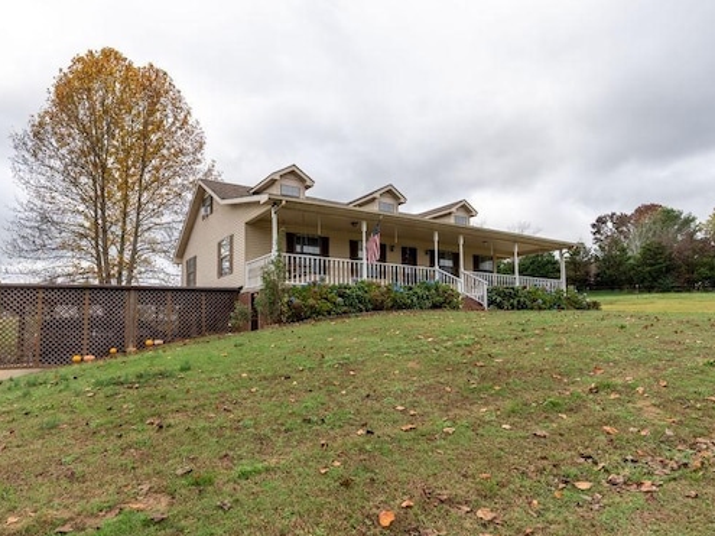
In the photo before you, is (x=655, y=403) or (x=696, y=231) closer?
(x=655, y=403)

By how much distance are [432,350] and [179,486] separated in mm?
4894

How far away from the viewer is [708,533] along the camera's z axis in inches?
113

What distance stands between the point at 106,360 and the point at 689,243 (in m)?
48.9

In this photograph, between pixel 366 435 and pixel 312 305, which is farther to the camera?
pixel 312 305

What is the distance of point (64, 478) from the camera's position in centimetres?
371

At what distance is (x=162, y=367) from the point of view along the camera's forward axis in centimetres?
756

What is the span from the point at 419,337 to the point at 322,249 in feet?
31.7

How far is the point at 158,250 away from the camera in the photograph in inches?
862

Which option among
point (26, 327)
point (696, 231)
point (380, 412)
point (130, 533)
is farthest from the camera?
point (696, 231)

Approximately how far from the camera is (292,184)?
1734cm

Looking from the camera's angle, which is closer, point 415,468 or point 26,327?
point 415,468

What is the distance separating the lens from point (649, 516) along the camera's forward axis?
307 cm

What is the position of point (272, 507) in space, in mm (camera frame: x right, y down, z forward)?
(-600, 1685, 3158)

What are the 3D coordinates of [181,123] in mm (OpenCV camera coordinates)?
(-8191, -6686, 20925)

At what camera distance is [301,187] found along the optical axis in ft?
57.6

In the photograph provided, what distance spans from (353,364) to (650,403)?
12.2 feet

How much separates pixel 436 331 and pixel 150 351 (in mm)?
6709

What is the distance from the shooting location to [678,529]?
291cm

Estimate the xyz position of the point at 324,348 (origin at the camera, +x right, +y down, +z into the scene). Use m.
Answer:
(-0.60, 1.45, 8.11)

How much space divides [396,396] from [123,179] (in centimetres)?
1871

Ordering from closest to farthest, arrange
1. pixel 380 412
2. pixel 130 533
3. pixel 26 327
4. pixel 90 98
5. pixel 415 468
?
pixel 130 533 < pixel 415 468 < pixel 380 412 < pixel 26 327 < pixel 90 98

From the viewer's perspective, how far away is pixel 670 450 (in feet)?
13.4
